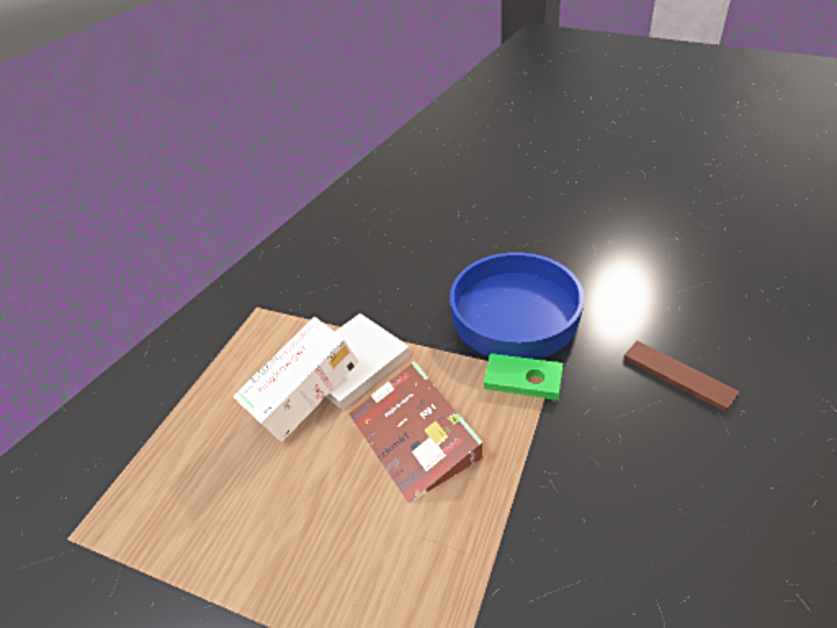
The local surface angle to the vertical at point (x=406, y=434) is 72 degrees.
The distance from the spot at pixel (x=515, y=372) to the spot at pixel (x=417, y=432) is 107 millimetres.
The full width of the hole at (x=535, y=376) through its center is 18 millimetres.
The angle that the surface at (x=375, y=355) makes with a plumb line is 90 degrees.
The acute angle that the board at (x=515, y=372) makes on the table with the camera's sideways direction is 15 degrees.
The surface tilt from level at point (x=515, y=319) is 0 degrees.
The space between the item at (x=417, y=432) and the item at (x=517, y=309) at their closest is 61 millimetres.
